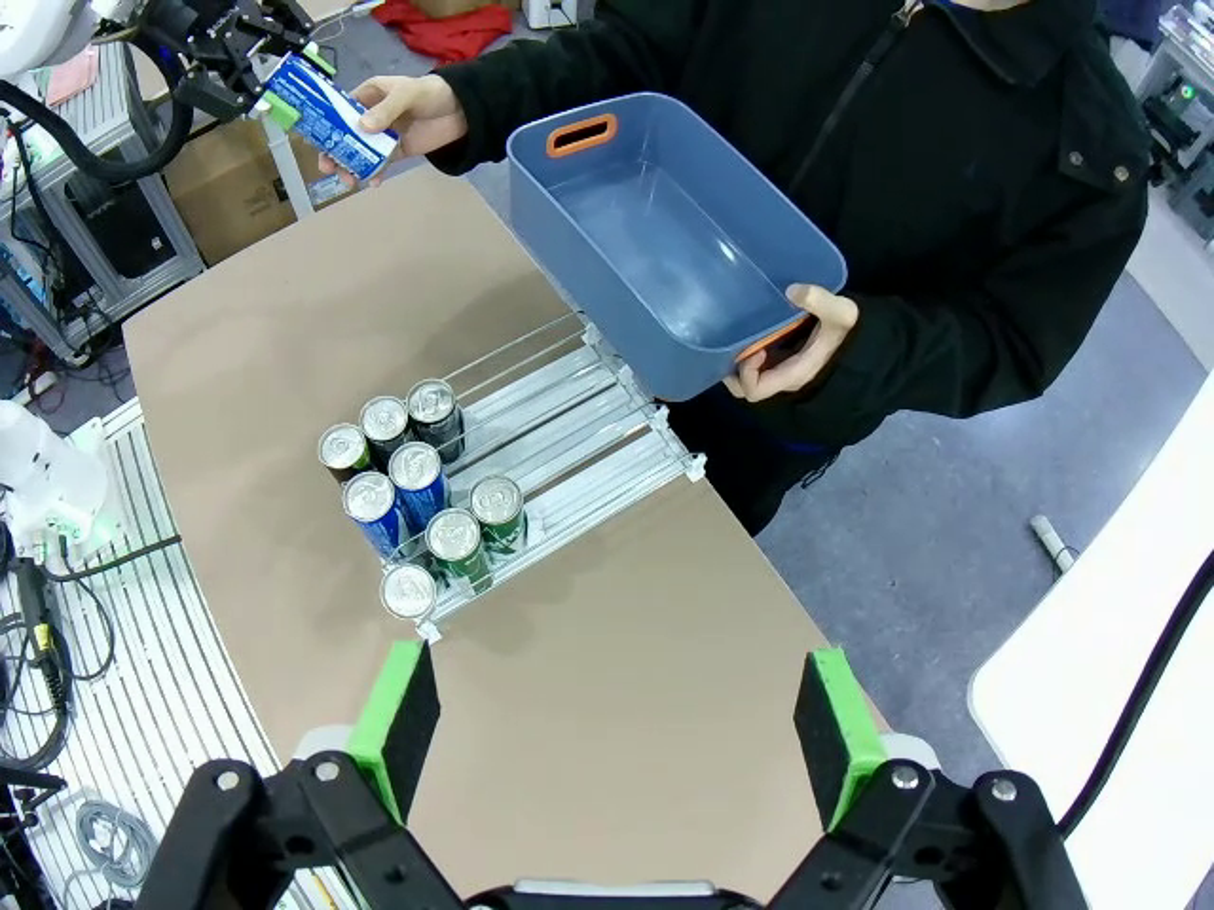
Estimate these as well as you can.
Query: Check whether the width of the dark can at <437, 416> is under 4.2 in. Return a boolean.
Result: True
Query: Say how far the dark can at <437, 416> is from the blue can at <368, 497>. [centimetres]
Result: 11.6
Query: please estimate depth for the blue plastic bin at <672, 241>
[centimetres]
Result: 63.7
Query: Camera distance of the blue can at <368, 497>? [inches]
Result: 24.8
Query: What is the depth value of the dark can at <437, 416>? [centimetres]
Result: 69.0
